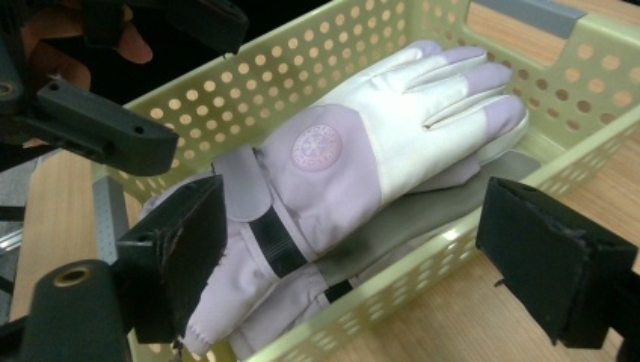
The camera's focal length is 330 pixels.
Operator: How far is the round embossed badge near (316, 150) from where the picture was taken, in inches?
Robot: 7.3
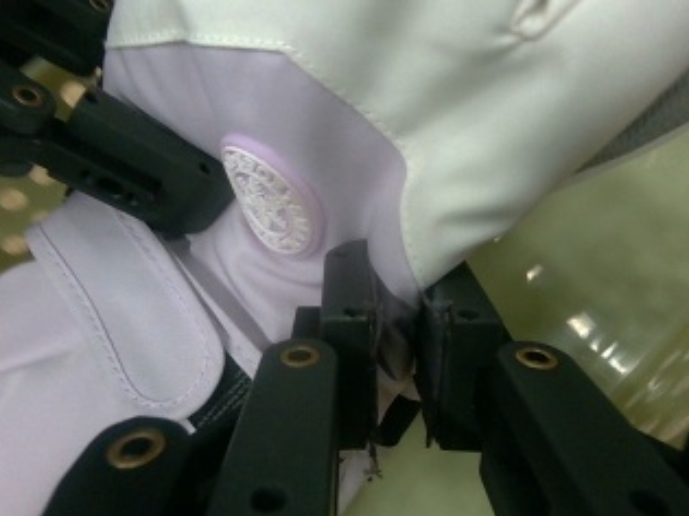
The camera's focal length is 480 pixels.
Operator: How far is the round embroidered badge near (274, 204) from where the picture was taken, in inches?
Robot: 3.4
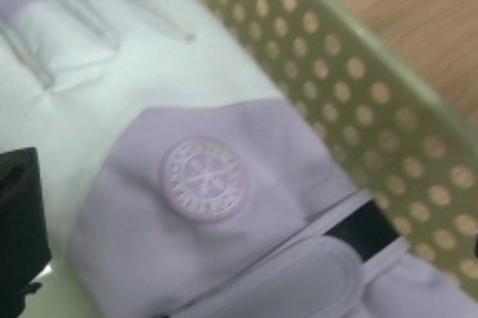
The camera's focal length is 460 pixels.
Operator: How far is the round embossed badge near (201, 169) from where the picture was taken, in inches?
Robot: 6.1
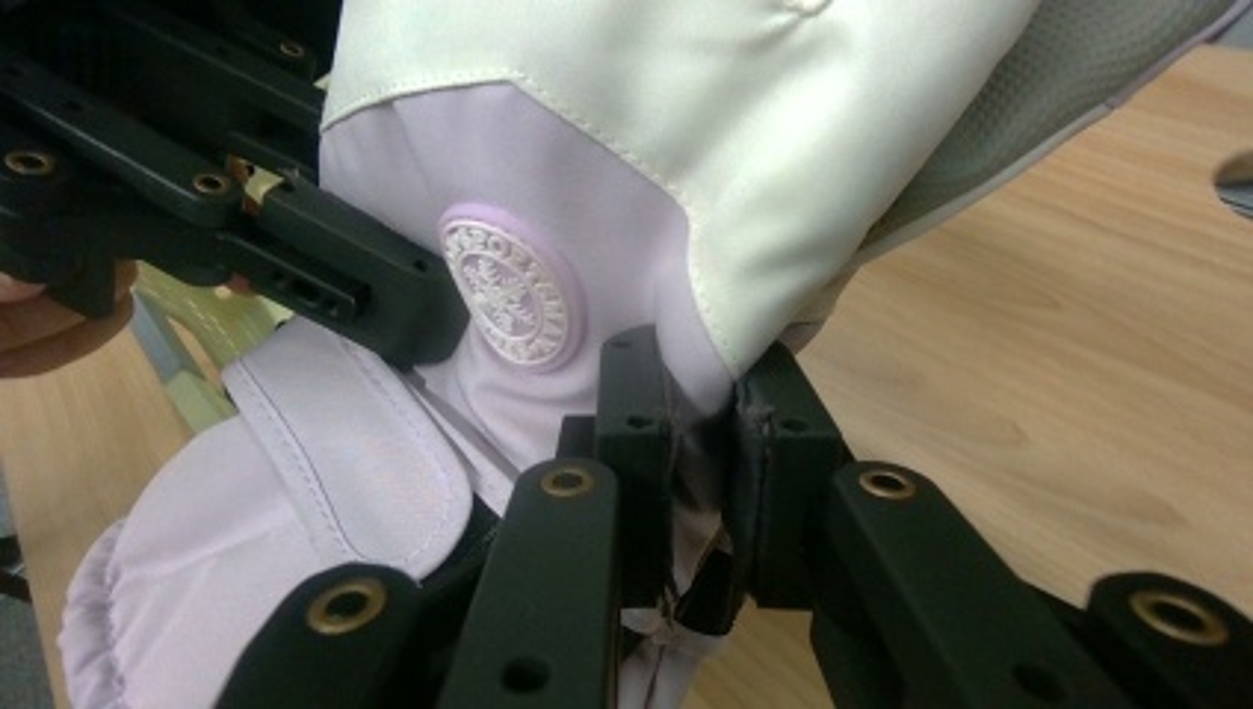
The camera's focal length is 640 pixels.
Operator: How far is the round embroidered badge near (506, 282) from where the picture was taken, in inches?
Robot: 3.7
